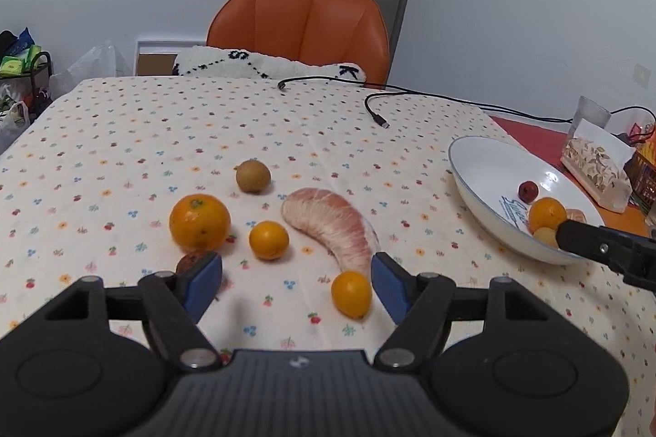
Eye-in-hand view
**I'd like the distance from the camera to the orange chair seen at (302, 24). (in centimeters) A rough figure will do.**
87 centimeters.

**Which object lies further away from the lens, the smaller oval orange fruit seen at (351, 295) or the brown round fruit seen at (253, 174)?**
The brown round fruit.

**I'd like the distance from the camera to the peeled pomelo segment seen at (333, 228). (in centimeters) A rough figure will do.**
23 centimeters.

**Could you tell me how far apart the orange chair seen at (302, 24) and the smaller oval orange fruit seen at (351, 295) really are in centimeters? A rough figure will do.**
84 centimeters.

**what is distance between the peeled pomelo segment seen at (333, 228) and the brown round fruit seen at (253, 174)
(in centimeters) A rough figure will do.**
8 centimeters.

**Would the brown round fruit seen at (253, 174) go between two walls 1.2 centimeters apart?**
No.

